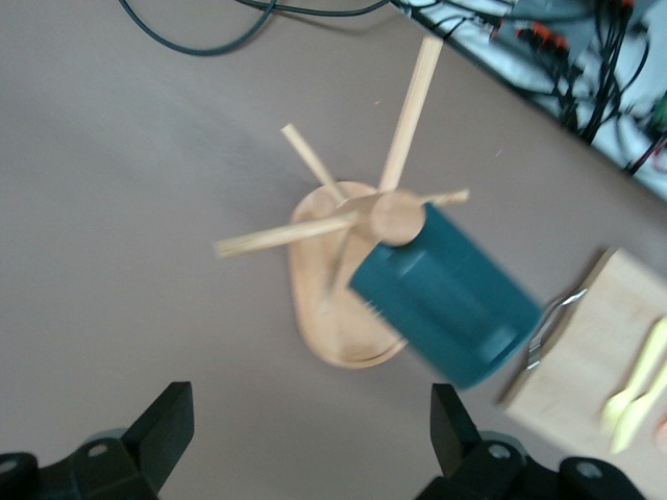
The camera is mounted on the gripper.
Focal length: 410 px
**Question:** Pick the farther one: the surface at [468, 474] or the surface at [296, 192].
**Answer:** The surface at [296, 192].

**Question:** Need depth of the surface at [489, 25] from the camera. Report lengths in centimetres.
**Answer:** 46.1 centimeters.

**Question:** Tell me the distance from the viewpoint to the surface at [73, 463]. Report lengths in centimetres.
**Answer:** 10.2 centimeters.

